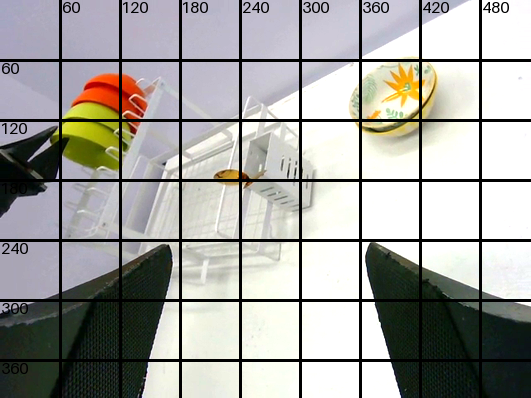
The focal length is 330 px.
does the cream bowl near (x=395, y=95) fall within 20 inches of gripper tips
Yes
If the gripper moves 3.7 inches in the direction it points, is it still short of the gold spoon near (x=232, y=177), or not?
Yes
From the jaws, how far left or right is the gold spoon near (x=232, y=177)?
The side offset from the fingertips to the gold spoon near (x=232, y=177) works out to 2.0 inches to the left.
